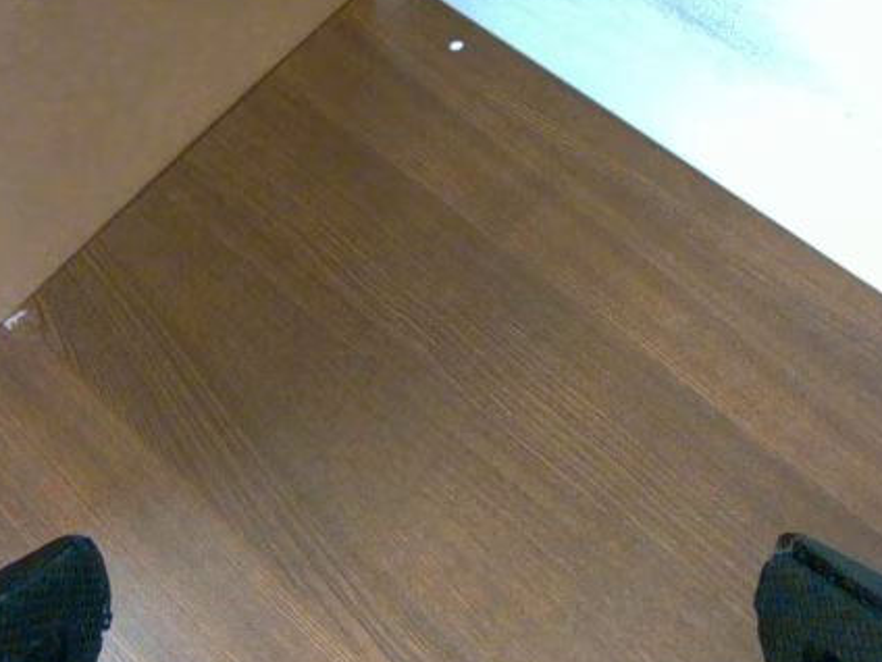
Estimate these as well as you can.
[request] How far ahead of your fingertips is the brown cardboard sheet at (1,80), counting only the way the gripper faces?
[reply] 34.5 cm.
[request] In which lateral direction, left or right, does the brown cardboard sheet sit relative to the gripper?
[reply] Left.
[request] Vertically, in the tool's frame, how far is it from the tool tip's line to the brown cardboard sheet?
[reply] Up 3.1 cm.
